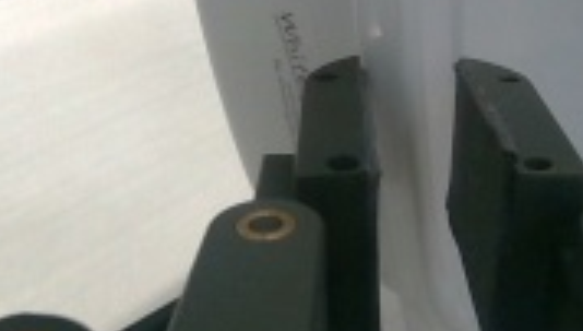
Between pixel (185, 312) and pixel (90, 267), the one lying at greater depth is pixel (90, 267).
Looking through the camera, pixel (542, 191) is about 7.9 centimetres away.
In camera coordinates, pixel (519, 162) has a depth of 8.1 centimetres.
Pixel (289, 221) sits 7.7 centimetres from the camera.
Between pixel (185, 312) and pixel (8, 122), the distance is 47.0 centimetres.
The camera's distance to pixel (8, 122) comes out to 49.7 centimetres.
The estimated distance from pixel (90, 267) to pixel (54, 142) is 11.1 centimetres.
